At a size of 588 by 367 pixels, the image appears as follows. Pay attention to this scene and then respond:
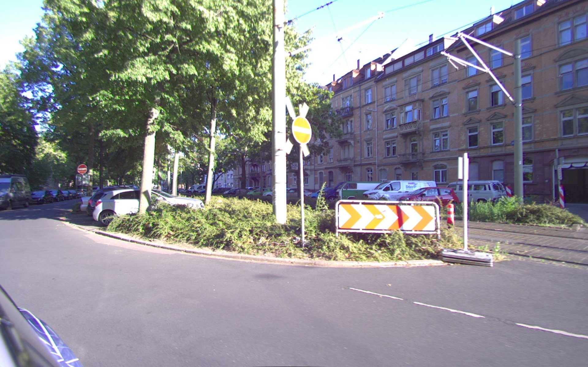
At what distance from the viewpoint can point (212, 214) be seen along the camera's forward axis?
9191mm

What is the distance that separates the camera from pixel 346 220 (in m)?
6.55

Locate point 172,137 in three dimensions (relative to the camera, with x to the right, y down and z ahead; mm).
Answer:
(-4027, -1499, 10544)

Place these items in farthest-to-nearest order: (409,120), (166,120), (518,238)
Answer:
(409,120) → (166,120) → (518,238)

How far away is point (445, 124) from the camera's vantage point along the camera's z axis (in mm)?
32872

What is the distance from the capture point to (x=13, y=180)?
2433 cm

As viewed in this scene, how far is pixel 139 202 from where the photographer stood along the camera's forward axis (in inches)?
483

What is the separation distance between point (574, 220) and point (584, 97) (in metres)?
19.0

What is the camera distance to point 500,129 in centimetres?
3452

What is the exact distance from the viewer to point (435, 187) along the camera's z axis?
62.1 feet

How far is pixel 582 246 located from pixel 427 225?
11.1ft

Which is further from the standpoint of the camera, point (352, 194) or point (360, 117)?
point (360, 117)

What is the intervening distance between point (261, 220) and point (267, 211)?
766 millimetres

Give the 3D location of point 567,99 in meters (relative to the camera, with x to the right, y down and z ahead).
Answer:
(21.56, -6.24, 23.72)

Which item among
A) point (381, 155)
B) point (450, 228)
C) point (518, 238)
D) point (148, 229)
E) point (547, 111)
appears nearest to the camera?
point (450, 228)

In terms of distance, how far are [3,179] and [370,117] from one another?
40.1 m

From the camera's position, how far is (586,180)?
92.6 feet

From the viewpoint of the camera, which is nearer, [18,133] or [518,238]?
[518,238]

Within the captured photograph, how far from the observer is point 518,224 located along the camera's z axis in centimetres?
1014

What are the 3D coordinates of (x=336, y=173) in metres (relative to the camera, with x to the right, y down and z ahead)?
(7.62, -1.37, 49.58)

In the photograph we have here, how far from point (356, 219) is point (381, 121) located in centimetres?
3721

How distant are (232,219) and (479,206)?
10663 millimetres

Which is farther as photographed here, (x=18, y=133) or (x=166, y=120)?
(x=18, y=133)
